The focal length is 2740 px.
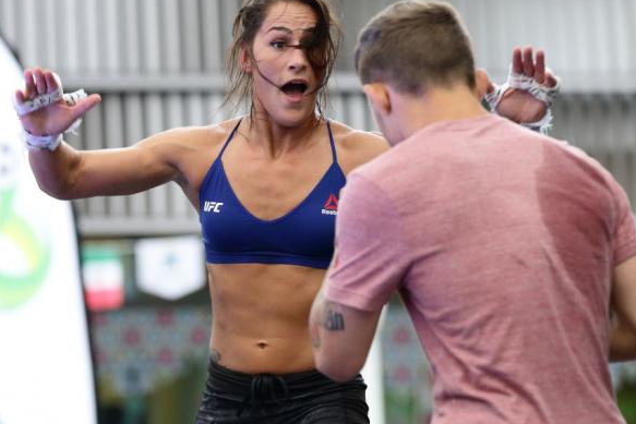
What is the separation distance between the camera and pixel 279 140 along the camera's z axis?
6.62m

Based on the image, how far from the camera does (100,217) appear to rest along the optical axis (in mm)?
15745

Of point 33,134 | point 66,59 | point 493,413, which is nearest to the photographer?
point 493,413

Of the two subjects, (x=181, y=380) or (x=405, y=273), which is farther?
(x=181, y=380)

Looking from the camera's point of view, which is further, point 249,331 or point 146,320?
point 146,320

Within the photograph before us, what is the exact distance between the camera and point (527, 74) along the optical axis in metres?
5.96

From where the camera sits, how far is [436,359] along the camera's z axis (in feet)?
14.9

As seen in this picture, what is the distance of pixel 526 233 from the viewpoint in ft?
14.6

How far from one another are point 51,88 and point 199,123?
9080mm

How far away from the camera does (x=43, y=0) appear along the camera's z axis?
15281 millimetres

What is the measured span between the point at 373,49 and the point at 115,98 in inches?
428

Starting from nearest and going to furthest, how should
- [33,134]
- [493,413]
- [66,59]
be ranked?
[493,413]
[33,134]
[66,59]

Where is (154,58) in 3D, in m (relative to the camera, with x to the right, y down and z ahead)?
(-0.93, -0.87, 15.53)

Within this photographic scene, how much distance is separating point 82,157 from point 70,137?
8523 millimetres

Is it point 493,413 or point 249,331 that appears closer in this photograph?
point 493,413

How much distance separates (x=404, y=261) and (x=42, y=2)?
1096cm

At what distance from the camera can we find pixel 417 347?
1715 centimetres

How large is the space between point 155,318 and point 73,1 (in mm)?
2438

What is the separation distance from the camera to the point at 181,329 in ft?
56.3

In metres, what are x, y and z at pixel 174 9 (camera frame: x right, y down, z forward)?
(-0.82, -1.15, 15.54)

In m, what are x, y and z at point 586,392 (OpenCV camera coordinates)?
(0.43, 0.29, 4.43)

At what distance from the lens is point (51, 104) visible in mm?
6308

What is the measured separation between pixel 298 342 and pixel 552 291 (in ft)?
6.60
